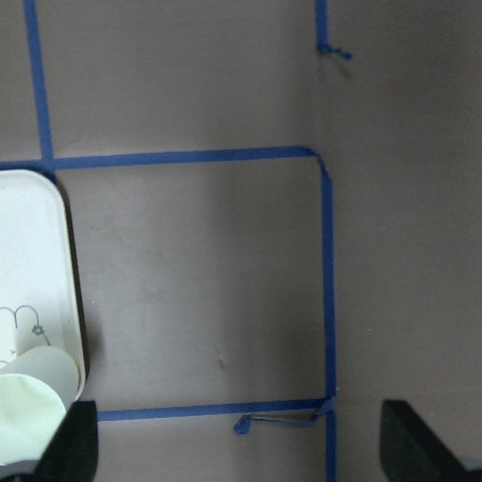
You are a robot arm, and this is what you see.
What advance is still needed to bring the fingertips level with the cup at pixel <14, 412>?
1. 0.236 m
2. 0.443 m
1. 0.236 m
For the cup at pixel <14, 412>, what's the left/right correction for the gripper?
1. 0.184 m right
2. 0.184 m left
2. 0.184 m left
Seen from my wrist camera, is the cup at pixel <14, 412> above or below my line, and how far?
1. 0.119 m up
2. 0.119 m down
2. 0.119 m down
